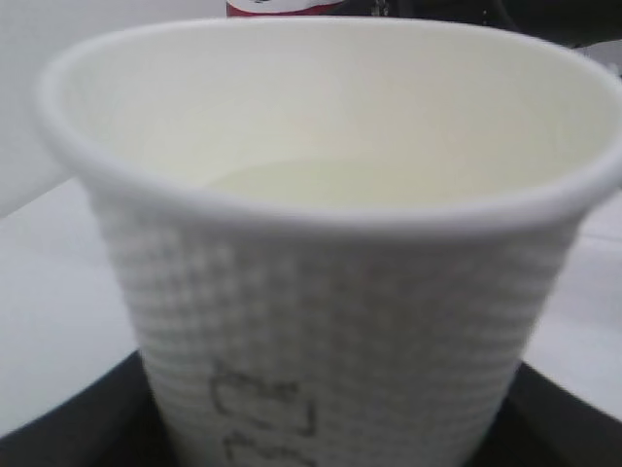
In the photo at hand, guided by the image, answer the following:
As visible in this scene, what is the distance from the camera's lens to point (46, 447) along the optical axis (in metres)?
0.061

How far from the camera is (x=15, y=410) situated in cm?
28.8

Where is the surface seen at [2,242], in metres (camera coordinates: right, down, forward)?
(-0.283, 0.023, 0.443)

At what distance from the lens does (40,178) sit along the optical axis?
0.518 m

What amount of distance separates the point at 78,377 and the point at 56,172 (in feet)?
1.001

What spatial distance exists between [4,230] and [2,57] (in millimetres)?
161

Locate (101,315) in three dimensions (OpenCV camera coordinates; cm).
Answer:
(-15.6, 7.3, 35.8)

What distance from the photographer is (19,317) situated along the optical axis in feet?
1.170

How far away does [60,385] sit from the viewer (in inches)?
11.94

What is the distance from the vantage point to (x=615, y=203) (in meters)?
0.507

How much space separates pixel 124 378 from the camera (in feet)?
0.254

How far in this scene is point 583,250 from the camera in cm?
43.4

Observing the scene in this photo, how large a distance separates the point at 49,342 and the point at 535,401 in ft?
1.135

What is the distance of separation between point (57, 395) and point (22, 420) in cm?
2.2

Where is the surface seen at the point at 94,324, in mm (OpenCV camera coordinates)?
(-157, 78, 350)

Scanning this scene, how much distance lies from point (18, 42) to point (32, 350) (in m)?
0.302

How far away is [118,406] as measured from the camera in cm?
7.1

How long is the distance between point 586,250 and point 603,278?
0.040m
